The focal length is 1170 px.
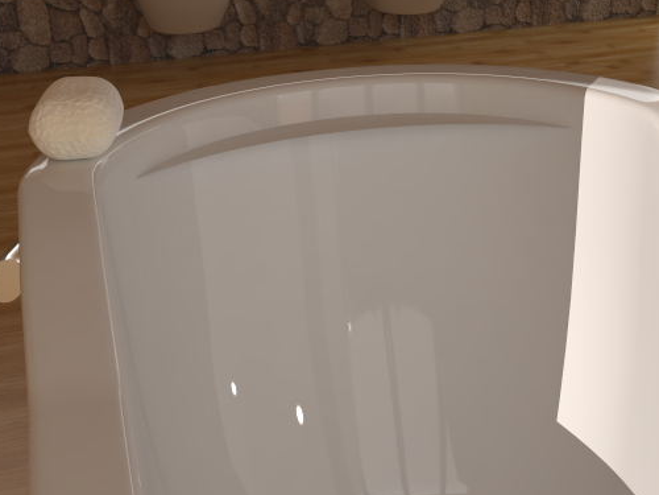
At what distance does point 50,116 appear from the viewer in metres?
1.38

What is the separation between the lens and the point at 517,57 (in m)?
4.61

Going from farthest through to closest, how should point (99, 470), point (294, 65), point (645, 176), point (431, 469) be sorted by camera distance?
1. point (294, 65)
2. point (431, 469)
3. point (645, 176)
4. point (99, 470)

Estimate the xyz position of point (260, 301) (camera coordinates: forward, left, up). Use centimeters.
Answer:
(171, 10, -8)

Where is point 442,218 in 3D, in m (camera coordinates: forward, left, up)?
(1.75, -0.17, 0.04)

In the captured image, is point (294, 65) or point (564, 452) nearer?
point (564, 452)

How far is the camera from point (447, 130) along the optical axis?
171cm

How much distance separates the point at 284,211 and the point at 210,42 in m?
3.20

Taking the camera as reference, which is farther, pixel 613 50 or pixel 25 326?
pixel 613 50

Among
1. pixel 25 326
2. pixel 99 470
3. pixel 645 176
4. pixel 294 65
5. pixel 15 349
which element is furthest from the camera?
pixel 294 65

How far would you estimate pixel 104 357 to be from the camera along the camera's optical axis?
1.13m

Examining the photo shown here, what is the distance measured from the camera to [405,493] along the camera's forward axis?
1.77 meters

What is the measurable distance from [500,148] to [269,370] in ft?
1.53

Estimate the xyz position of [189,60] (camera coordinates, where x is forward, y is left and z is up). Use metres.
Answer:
(4.78, 0.56, 0.75)

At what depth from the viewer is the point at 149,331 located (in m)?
1.53

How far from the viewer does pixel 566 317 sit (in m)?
1.69

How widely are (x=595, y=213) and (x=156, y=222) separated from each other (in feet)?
1.97

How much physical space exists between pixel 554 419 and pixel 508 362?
11 centimetres

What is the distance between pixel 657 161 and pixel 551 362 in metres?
0.37

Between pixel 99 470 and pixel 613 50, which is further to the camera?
pixel 613 50

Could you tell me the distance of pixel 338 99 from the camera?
1.70 meters

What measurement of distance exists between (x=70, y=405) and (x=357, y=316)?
0.76 metres

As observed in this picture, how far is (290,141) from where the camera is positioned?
170 centimetres
